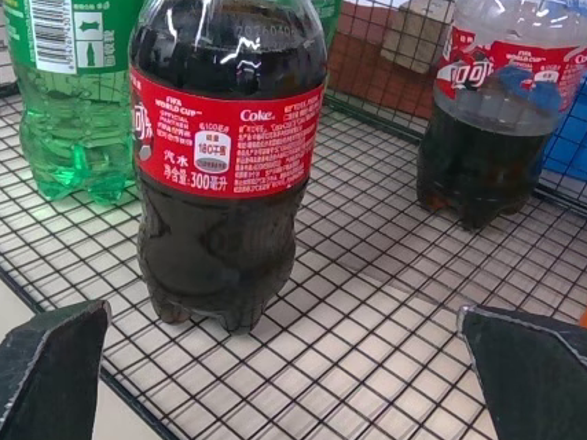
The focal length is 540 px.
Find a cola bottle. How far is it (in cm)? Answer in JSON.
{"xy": [227, 52], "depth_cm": 16.0}
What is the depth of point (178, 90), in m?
0.164
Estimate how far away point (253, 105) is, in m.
0.165
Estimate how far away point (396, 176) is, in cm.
34.0
